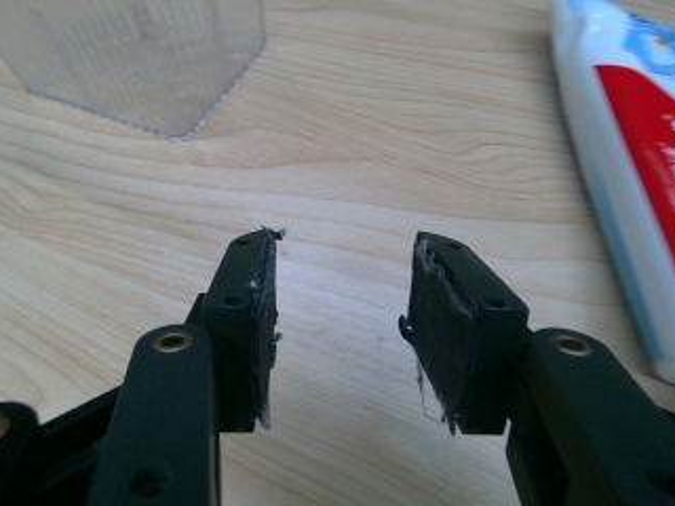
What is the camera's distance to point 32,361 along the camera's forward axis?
147mm

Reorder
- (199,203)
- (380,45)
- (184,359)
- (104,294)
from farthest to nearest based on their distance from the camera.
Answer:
(380,45), (199,203), (104,294), (184,359)

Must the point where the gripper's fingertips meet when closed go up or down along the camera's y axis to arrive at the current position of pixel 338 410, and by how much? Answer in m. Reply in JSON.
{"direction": "down", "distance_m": 0.041}

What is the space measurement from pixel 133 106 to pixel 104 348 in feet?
0.338

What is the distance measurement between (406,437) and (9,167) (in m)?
0.196

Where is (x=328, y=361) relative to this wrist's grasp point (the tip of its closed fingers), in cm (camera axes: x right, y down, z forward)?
(-0.5, 2.8, 3.5)

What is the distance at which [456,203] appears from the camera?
0.587 feet

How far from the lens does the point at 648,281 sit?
137mm

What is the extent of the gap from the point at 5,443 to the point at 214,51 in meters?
0.174

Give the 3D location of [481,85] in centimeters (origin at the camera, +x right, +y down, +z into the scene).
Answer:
(6.5, -7.7, 21.3)

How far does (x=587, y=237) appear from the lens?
0.171 metres

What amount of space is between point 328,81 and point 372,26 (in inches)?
1.88

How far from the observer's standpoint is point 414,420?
138mm

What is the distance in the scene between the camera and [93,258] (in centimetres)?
16.7

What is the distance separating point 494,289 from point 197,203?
0.434 feet

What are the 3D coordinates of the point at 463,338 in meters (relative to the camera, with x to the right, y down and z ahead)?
(0.021, 0.015, 0.080)

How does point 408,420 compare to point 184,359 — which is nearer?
point 184,359

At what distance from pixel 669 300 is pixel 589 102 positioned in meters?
0.080

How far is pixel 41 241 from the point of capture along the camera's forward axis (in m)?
0.171

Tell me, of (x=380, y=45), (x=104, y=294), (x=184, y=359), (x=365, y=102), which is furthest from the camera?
(x=380, y=45)

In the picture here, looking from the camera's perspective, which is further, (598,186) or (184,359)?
(598,186)

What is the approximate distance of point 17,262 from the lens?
0.546ft

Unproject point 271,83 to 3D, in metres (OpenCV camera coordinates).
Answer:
(-0.032, -0.081, 0.216)

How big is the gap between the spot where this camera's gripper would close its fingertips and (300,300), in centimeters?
4.9

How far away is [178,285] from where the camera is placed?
16.1 centimetres

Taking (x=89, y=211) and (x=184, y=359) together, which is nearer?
(x=184, y=359)

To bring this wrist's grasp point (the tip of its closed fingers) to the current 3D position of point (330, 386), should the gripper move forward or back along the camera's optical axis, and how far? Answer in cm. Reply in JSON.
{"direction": "forward", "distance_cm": 3.1}
